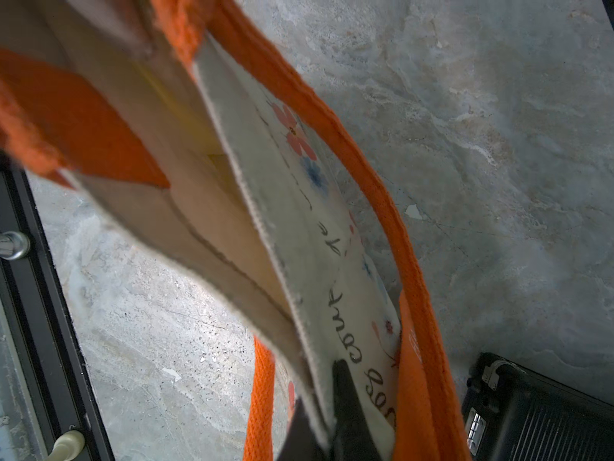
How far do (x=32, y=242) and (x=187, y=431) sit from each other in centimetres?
25.9

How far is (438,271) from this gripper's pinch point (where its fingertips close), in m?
0.25

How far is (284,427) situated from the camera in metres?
0.29

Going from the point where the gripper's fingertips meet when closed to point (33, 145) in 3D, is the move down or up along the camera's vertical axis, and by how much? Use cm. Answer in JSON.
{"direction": "up", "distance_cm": 6.8}

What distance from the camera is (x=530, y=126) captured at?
297 mm

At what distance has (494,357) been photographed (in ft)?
0.87

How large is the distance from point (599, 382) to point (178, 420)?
48.7 cm

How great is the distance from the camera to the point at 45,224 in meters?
0.31

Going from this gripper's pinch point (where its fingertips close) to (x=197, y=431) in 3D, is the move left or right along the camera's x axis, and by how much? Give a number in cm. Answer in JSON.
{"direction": "left", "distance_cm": 12.6}

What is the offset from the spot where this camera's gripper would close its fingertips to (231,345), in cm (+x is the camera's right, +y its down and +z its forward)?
(-9.0, 7.0, 20.1)

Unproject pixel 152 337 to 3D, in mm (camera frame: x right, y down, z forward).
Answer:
(-171, 111, 299)

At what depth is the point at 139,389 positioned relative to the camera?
297mm

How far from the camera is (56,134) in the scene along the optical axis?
0.209 ft

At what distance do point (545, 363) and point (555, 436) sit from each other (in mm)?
82

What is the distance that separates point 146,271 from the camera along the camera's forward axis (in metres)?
0.30

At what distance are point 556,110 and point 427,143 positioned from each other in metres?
0.17

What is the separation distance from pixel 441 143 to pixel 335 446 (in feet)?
1.04

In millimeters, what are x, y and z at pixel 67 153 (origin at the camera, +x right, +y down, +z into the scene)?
(-56, -17, 64)

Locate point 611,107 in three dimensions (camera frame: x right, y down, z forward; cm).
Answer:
(37.8, -14.2, 29.5)

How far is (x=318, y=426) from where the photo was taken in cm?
6.4

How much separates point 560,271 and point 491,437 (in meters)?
0.20

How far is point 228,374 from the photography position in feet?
0.97
